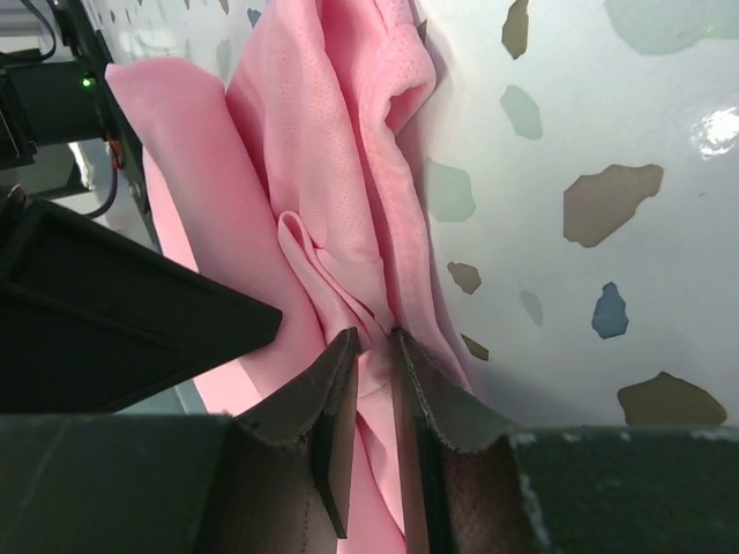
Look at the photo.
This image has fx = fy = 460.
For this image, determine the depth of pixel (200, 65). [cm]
21.2

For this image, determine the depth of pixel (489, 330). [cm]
11.5

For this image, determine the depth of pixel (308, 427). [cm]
6.8

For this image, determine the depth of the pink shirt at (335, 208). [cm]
12.7

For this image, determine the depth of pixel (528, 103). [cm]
8.5

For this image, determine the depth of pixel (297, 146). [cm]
13.1

